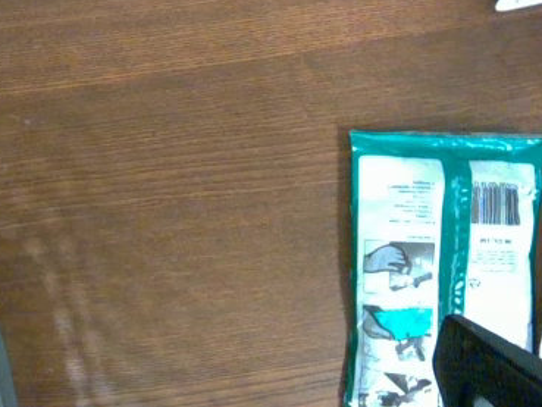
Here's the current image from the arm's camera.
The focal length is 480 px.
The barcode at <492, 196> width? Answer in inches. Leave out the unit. 1.3
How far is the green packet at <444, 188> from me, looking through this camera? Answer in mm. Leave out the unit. 346
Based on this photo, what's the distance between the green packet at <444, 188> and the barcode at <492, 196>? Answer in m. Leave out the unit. 0.035
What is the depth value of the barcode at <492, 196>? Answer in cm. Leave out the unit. 34.4
